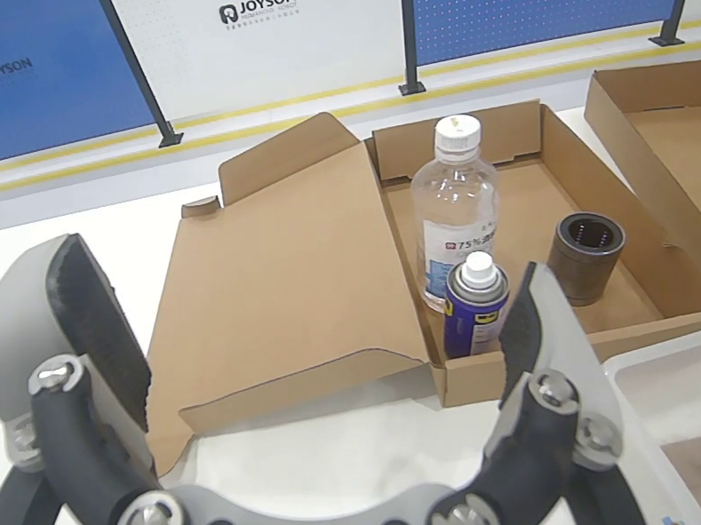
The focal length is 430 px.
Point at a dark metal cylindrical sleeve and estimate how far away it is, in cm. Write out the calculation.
Location: (587, 255)
Edge pixels: (552, 244), (612, 270)
Span in pixels = sqrt((612 - 552)**2 + (270 - 244)**2) = 65 px
Physical span ~ 5.0 cm
Distance = focal length * physical span / span in pixels = 430 * 5.0 / 65 = 33.1 cm
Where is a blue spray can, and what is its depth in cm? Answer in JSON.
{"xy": [474, 302], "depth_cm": 29.6}
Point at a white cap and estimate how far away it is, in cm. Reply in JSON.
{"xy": [458, 136], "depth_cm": 28.3}
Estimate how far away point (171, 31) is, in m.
2.199
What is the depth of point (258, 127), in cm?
237.7
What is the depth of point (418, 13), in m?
2.197
